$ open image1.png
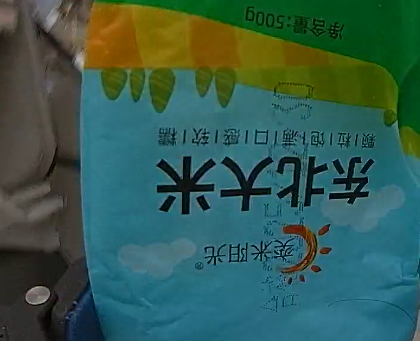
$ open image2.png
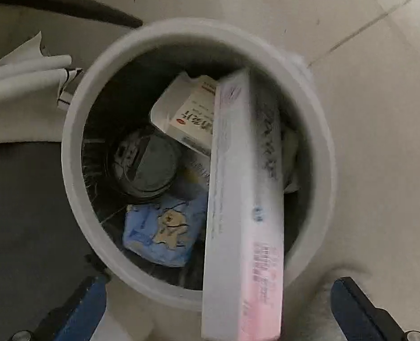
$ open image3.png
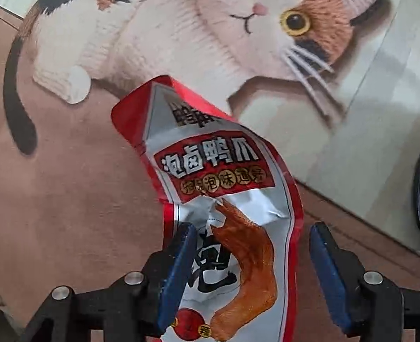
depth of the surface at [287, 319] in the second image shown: 44.4 centimetres
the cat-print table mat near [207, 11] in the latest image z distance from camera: 12.3 centimetres
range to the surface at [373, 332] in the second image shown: 6.7 centimetres
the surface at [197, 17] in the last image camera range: 12.5 centimetres
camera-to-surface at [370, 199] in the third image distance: 11.0 centimetres
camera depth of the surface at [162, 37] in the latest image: 13.1 centimetres
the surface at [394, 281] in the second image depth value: 38.0 centimetres
